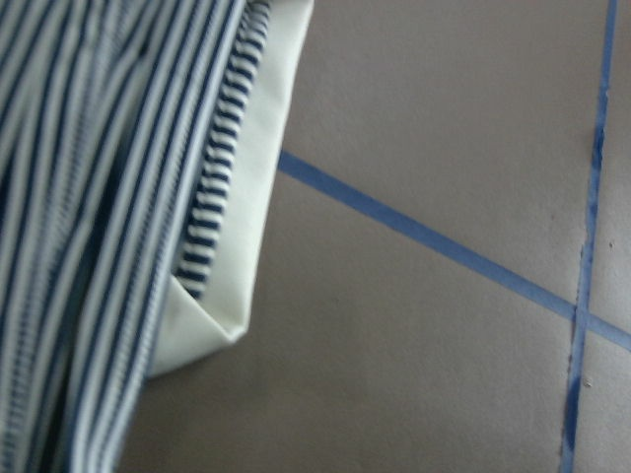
Compute the depth of the point at (523, 333) in camera coordinates. Measure in cm.
The depth is 25.3 centimetres.

Is it the case that the point at (511, 173) is closer to the camera than the point at (144, 25)? Write 1 for yes and 0 for no.
0

Do you think the point at (136, 414) or the point at (351, 290) is closer to the camera?
The point at (136, 414), I think.

How far back from the lens is the point at (397, 301), in cm?
Looks like 22.1 centimetres.

Find the distance between the point at (217, 407) and the camera. Measure in cm.
Somewhere near 17.6 centimetres.

